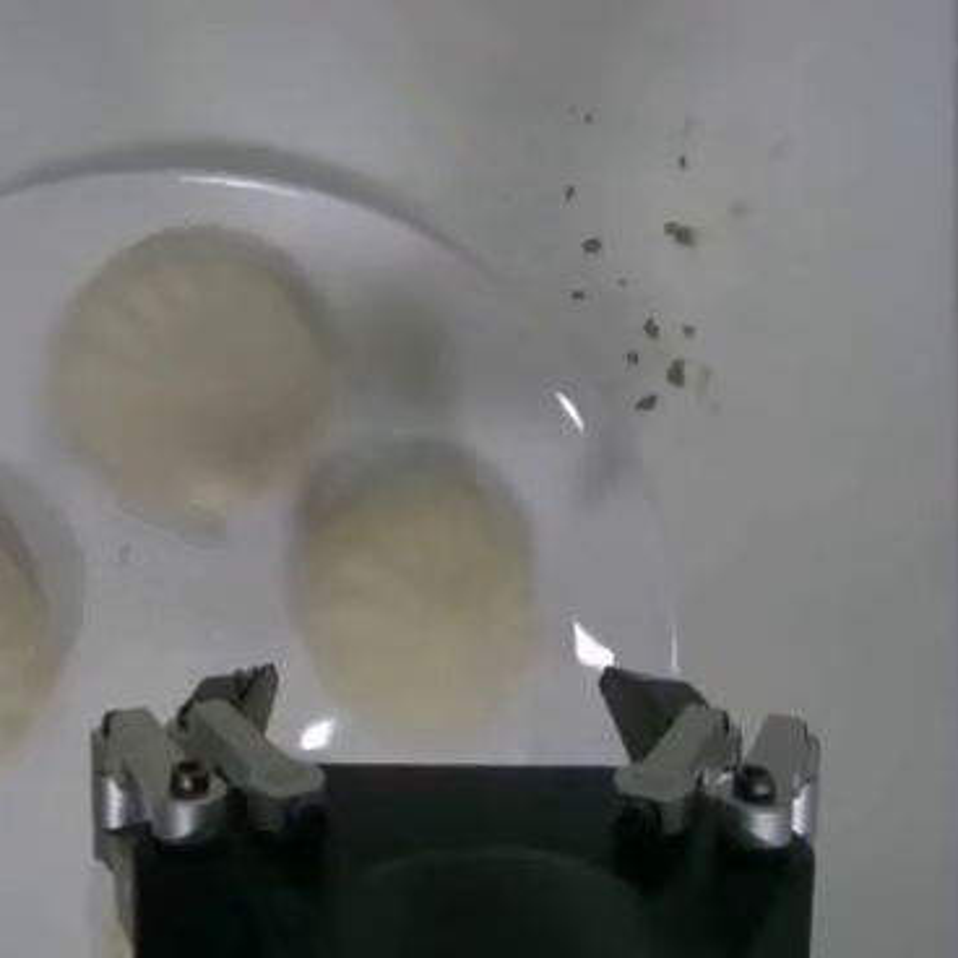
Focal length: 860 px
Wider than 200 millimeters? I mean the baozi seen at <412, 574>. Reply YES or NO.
NO
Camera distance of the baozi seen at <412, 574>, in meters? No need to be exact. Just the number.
0.29
